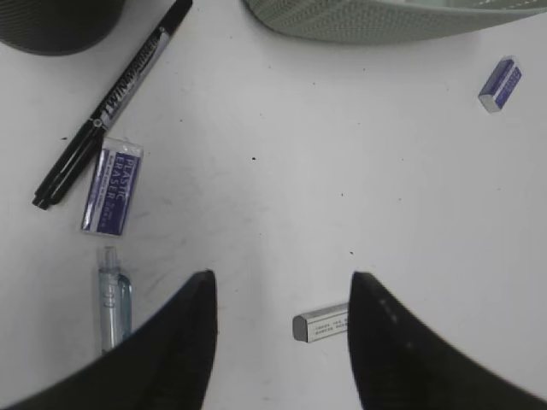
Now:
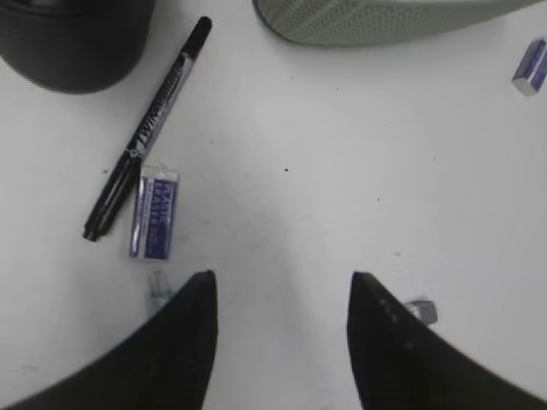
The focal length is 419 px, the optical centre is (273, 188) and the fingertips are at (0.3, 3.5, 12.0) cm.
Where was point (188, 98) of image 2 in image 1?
[161, 73]
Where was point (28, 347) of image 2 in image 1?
out of view
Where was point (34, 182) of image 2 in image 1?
out of view
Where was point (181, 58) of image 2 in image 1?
[158, 32]
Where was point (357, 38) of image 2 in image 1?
[339, 35]
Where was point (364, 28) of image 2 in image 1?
[346, 25]
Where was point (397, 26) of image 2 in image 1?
[379, 27]
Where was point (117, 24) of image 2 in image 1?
out of view
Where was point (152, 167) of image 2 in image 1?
[115, 140]
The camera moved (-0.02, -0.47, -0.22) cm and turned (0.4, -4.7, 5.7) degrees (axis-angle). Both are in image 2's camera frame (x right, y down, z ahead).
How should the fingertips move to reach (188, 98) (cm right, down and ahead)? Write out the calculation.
Match in image 1: (161, 73)
Lens distortion: small, but the point shifts too little to triangulate reliably
Depth by eye ≈ 24.5 cm
Right of the camera = (x − centre x) × depth ÷ focal length = (188 − 273) × 24.5 ÷ 419 = -5.0 cm
Down from the camera = (y − centre y) × depth ÷ focal length = (98 − 188) × 24.5 ÷ 419 = -5.3 cm
Offset = (right, down, depth) − fingertips = (-5.0, -5.3, 24.5) − (0.3, 3.5, 12.0) = (-5.3, -8.8, 12.5) cm
Between the fingers? no
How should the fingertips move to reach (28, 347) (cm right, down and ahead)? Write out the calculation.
Match in image 1: out of view, so can't triangulate
Depth by eye ≈ 21.1 cm
Right of the camera ≈ -12.2 cm
Down from the camera ≈ 7.9 cm
Offset = (right, down, depth) − fingertips = (-12.2, 7.9, 21.1) − (0.3, 3.5, 12.0) = (-12.5, 4.4, 9.1) cm
Between the fingers? no
